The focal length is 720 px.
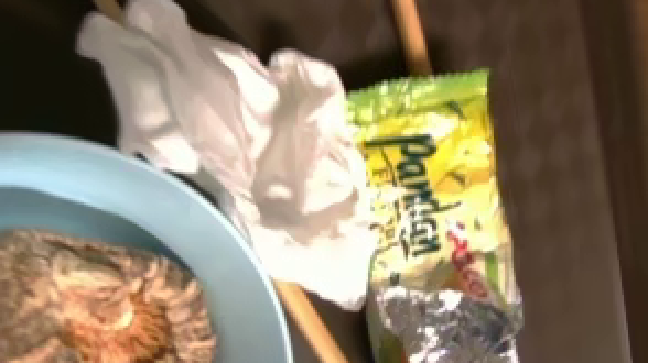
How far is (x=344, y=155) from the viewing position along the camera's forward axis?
8.04 inches

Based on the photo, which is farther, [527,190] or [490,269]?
[527,190]

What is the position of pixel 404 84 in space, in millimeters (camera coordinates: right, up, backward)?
(26, 30, -231)

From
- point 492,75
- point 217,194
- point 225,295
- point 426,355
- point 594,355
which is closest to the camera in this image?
point 217,194

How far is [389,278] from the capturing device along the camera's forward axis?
0.23 metres

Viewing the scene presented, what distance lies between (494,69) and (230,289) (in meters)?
0.14

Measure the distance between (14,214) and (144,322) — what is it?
1.67 inches

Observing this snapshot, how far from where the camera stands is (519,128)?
0.27 meters

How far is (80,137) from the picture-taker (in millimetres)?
201

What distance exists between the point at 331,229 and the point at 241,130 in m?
0.04

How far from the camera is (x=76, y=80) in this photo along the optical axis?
20.0 centimetres

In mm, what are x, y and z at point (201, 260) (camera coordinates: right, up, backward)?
(-32, -21, -188)

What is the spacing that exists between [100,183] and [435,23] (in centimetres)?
13.2

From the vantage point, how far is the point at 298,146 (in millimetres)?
191

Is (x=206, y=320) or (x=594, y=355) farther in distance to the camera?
(x=594, y=355)

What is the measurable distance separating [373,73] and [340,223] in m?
0.07

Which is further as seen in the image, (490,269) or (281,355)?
(490,269)

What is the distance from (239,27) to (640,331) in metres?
0.21

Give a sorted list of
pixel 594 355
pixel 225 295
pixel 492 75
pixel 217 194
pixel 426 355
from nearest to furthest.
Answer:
1. pixel 217 194
2. pixel 225 295
3. pixel 426 355
4. pixel 492 75
5. pixel 594 355

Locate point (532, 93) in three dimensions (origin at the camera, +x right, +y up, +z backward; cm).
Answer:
(8.0, 3.3, -27.3)

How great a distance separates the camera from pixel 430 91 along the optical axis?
0.764ft

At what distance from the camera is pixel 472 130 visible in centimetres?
23.8

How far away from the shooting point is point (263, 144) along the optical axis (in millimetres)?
179
